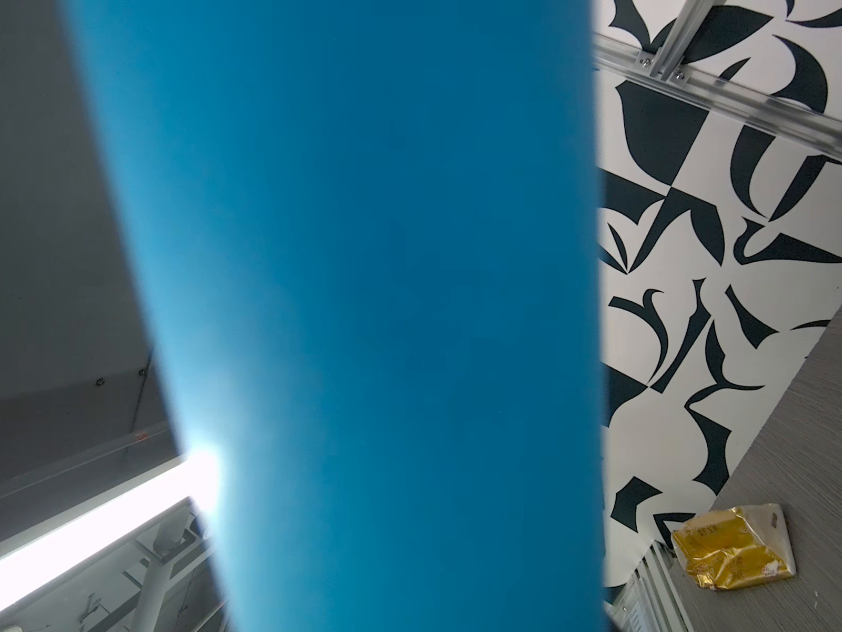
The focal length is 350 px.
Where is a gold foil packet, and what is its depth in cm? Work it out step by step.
Pixel: (731, 545)
Edges: (678, 559), (788, 537)
Span in pixels = sqrt((788 - 678)^2 + (559 - 537)^2) = 112 px
Real span ≈ 15.9 cm
Distance from the camera = focal length * real span / span in pixels = 350 * 15.9 / 112 = 49.7 cm
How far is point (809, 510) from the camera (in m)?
0.457
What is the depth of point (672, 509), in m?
0.700
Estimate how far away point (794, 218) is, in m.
0.594
